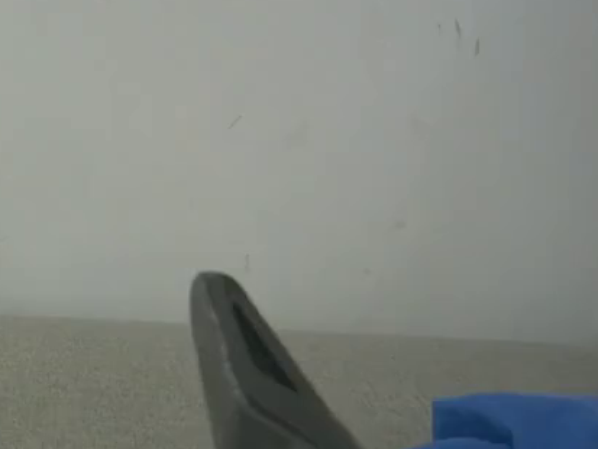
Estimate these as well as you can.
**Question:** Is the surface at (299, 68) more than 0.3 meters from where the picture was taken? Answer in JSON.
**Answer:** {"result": true}

